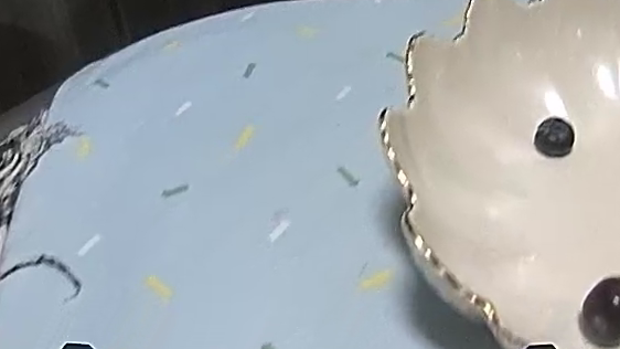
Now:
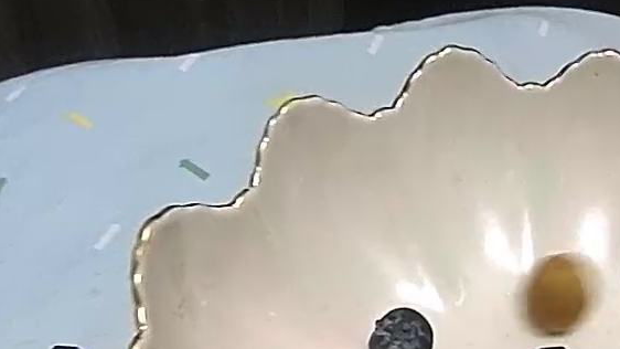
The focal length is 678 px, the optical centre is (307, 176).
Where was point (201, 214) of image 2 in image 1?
[440, 42]
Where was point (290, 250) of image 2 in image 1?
[485, 76]
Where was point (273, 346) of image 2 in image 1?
[477, 132]
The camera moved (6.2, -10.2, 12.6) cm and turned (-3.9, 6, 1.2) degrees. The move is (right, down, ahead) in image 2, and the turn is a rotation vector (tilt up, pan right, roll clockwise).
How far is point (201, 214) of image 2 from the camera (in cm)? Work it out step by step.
Match in image 1: (440, 42)
Lens distortion: small
Without the rotation = (440, 42) rotated by (3.9, -6, -1.2) degrees = (366, -6)
Disparity in y = -6 − 214 = -220 px
Pixels from centre = -6 − 176 = -182 px
Depth = (focal length × move down − pixels from centre × move ahead) ÷ disparity = (678 × (-10.2) − (-182) × 12.6) ÷ (-220) = (-6915.6 − (-2293.2)) ÷ (-220) = -4622.4 ÷ (-220) = 21.0 cm
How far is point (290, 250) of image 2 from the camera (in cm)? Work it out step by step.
Match in image 1: (485, 76)
Lens distortion: too large to triangulate
Depth ≈ 22.3 cm
